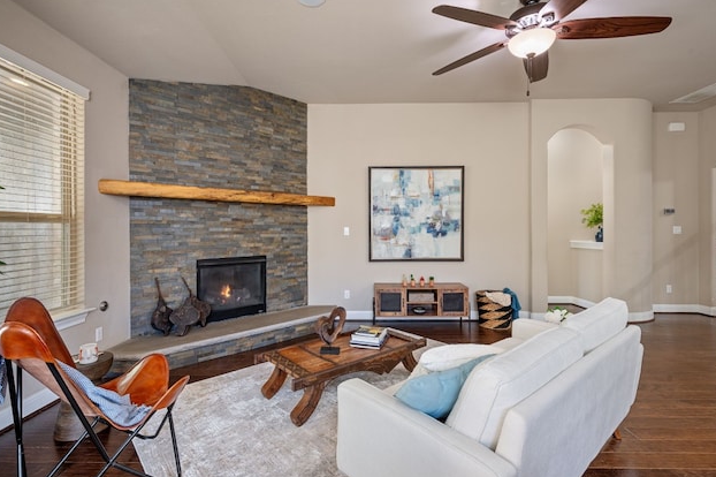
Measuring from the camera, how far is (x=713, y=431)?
2098mm

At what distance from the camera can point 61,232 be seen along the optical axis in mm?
2750

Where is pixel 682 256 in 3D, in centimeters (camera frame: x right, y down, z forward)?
(475, 26, 501)

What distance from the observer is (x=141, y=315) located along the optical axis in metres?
3.38

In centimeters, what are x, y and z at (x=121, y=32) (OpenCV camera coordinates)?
(-190, -165, 272)

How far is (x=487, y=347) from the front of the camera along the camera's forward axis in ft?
5.39

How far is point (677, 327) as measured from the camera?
428 centimetres

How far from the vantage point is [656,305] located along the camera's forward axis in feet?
16.6

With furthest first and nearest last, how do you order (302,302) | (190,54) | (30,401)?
(302,302), (190,54), (30,401)

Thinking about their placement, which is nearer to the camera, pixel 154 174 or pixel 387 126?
pixel 154 174

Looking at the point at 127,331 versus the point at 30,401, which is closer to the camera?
the point at 30,401

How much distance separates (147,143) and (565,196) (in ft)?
19.4

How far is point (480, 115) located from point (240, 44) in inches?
123

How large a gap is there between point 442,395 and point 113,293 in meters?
3.23

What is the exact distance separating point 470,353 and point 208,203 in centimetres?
320

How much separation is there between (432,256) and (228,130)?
2989 mm

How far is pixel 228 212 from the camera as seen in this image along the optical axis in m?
3.88

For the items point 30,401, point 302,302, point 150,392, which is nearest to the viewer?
point 150,392

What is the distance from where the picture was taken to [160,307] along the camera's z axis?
11.1 ft

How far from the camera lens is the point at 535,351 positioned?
1.28m

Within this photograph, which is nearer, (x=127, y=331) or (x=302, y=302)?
(x=127, y=331)

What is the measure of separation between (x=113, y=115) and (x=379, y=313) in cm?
351

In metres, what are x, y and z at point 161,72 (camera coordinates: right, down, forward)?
(-1.94, -1.65, 3.35)
